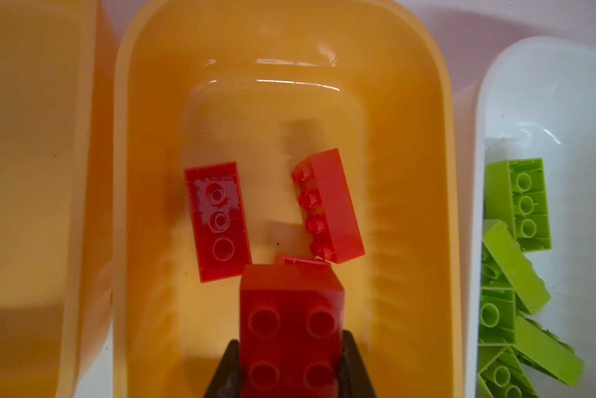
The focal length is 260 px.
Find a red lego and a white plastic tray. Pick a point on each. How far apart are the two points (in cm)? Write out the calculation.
Red lego: at (213, 183), depth ≈ 15.3 cm
White plastic tray: at (546, 106), depth ≈ 19.7 cm
Difference in the image plane ≈ 25.4 cm
Depth difference = 19.7 - 15.3 = 4.4 cm
Total distance = √(difference in the image plane² + depth difference²) = √(25.4² + 4.4²) = 25.8 cm
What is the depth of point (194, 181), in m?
0.15
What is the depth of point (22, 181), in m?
0.16
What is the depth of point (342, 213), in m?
0.16
